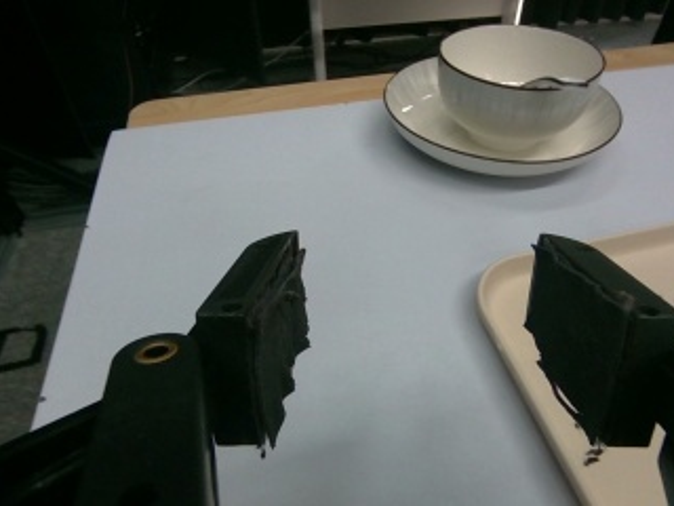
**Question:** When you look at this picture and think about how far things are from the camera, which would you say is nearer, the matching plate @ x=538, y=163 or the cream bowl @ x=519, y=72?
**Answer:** matching plate

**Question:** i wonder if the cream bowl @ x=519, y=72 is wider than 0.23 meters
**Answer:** No

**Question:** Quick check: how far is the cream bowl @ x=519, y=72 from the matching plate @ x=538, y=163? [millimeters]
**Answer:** 113

